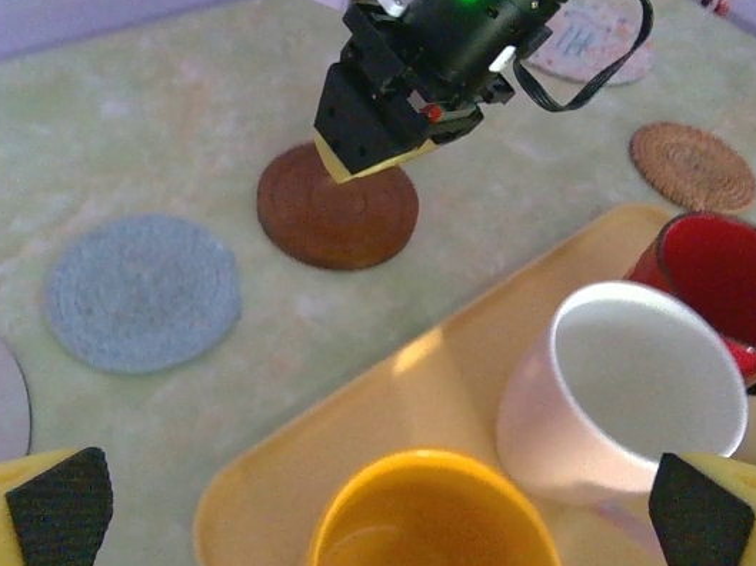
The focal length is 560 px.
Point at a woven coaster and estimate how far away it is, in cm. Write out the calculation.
Location: (693, 166)
Endpoints: (634, 132), (749, 204)
Apparent size = sqrt((749 - 634)^2 + (204 - 132)^2) = 136 px
True size: about 10.7 cm
Distance = focal length * true size / apparent size = 560 * 10.7 / 136 = 44.1 cm
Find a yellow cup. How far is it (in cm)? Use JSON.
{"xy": [436, 540], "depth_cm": 24.9}
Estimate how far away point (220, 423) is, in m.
0.287
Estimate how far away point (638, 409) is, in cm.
26.7
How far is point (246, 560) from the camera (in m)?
0.248
